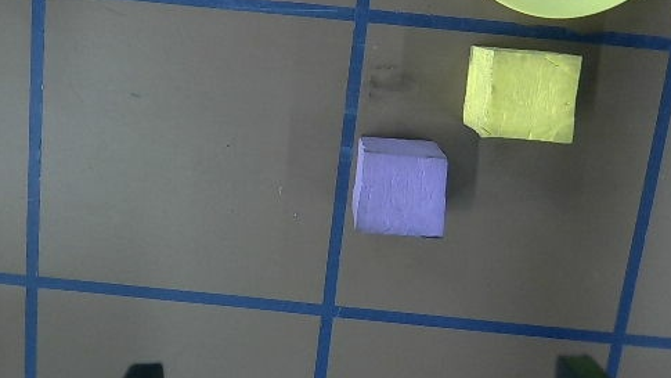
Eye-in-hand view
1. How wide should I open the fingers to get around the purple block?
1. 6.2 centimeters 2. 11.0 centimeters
1
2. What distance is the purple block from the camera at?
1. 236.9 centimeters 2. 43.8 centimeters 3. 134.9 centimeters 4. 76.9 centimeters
2
